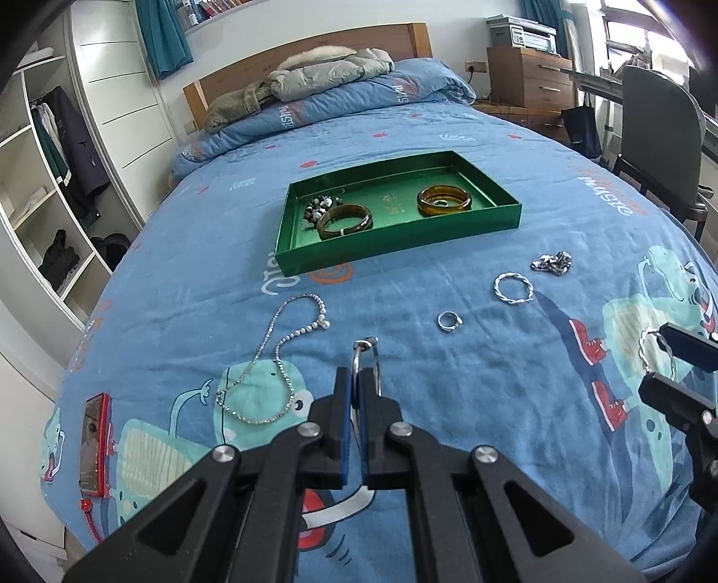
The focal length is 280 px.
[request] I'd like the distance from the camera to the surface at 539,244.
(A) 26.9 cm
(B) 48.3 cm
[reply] A
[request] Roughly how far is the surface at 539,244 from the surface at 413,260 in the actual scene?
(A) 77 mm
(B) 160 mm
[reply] B
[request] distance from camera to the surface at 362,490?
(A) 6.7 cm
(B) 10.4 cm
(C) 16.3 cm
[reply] C
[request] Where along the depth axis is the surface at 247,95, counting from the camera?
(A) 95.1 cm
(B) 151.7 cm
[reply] A
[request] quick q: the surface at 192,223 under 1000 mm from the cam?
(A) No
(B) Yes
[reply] B
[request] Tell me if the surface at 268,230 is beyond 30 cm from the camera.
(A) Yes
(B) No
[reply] A
